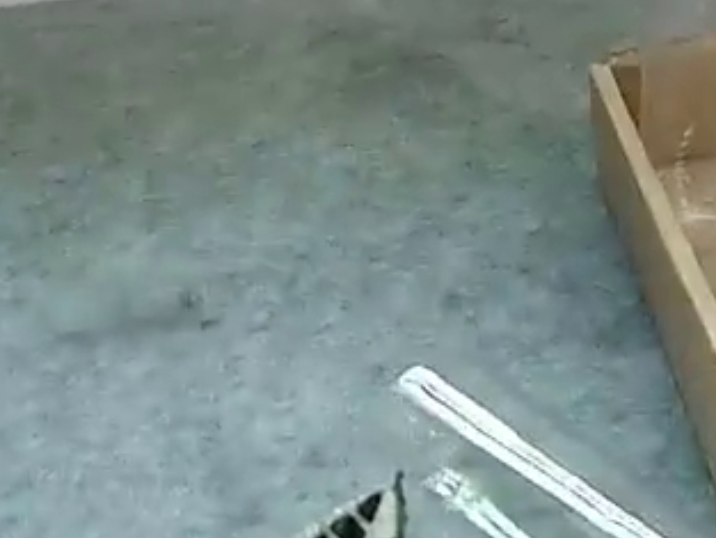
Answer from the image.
Operator: which is deeper point (554, 17) or point (541, 330)
Return JSON.
Robot: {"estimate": "point (554, 17)"}
Operator: For this image, is point (26, 472) less than 0.5 m away from the camera? Return JSON.
Robot: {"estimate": true}
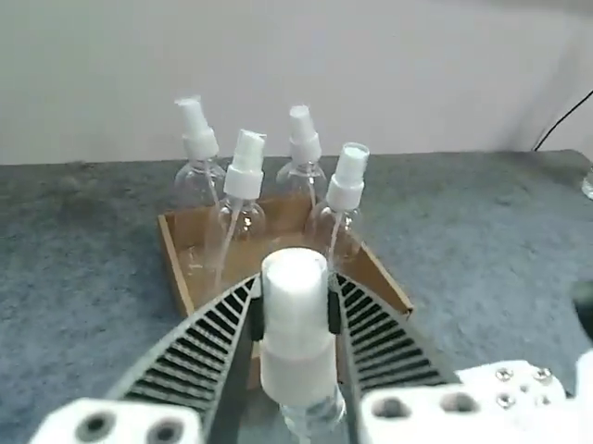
Operator: which is deeper point (187, 356) or point (351, 44)
Return JSON.
Robot: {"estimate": "point (351, 44)"}
Operator: For this image, is point (582, 22) less than 0.3 m away from the camera? Return JSON.
Robot: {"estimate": false}
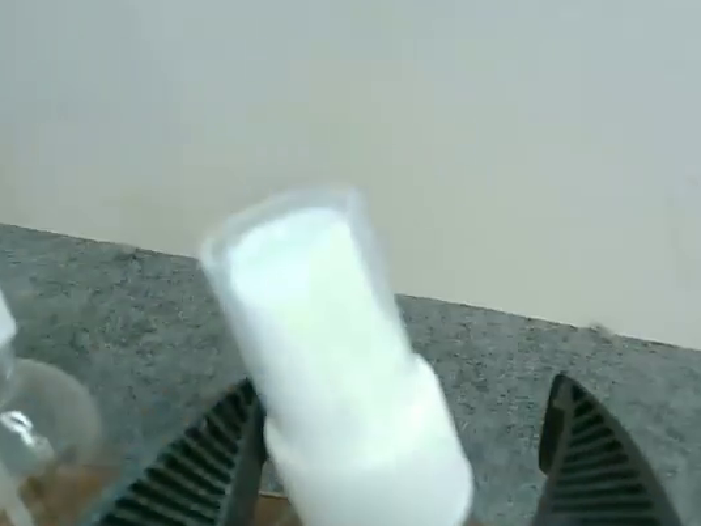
Operator: which is deeper point (662, 504) or point (536, 403)
Return JSON.
Robot: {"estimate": "point (536, 403)"}
Operator: For this image, is point (556, 60) less than 0.31 m away from the camera? Return JSON.
Robot: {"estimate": true}
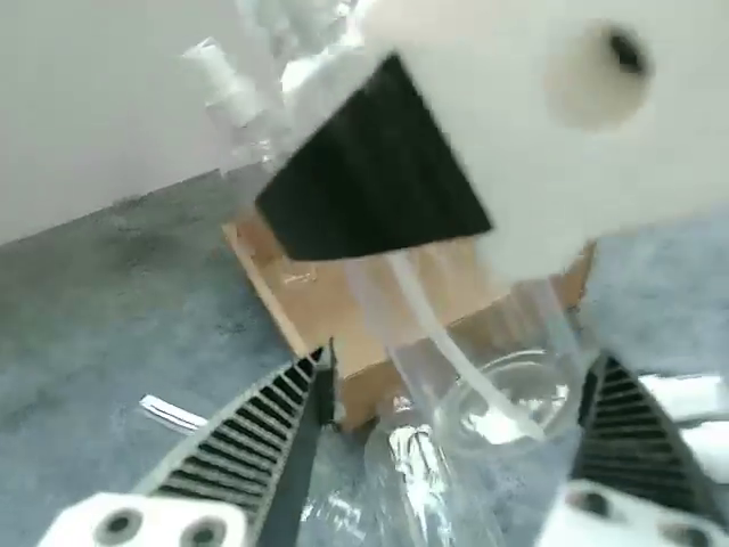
Operator: which is deeper point (367, 417) or point (145, 78)
Return JSON.
Robot: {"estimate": "point (145, 78)"}
Operator: For this image, is point (426, 465) less than 0.5 m away from the camera? Return JSON.
Robot: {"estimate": true}
